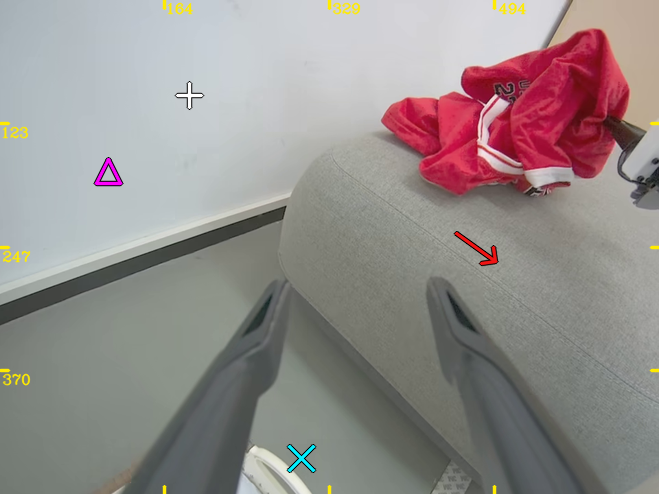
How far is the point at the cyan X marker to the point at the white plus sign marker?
56.5 centimetres.

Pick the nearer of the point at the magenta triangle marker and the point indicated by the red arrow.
The point indicated by the red arrow.

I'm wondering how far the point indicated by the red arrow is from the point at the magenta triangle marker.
54.3 centimetres.

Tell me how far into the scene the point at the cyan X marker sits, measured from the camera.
47.2 centimetres.

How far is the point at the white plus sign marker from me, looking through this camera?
52.4 centimetres.

